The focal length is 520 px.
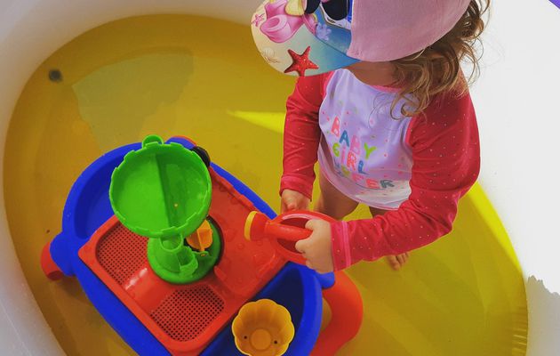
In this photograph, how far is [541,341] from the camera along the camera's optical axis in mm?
871

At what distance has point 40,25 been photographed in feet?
3.37

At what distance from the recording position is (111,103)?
1.08m

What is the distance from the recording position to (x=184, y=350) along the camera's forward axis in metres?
0.72

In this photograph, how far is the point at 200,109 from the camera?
110 cm

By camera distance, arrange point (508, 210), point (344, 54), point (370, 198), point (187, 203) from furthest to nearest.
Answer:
point (508, 210) > point (370, 198) > point (187, 203) > point (344, 54)

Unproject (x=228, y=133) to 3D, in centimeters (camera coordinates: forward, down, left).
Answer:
(108, -9, 11)

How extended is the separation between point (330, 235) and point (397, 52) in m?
0.25

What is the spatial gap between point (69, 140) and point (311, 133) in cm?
55

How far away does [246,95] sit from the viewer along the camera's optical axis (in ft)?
3.66

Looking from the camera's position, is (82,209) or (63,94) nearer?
(82,209)

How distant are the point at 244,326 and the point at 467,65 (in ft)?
2.00

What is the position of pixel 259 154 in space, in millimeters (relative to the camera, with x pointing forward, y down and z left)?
(1060, -48, 42)

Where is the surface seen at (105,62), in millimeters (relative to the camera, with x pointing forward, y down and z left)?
(1121, -247, 375)

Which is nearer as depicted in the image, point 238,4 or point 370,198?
point 370,198

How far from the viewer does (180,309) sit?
0.75 metres

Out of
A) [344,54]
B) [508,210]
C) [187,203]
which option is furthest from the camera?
[508,210]

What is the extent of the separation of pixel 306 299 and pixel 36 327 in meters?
0.42

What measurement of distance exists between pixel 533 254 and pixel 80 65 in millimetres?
970

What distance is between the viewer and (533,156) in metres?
0.91

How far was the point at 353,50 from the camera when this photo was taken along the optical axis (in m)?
0.47

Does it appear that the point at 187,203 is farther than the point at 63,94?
No

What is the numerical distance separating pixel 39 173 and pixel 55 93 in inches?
7.0
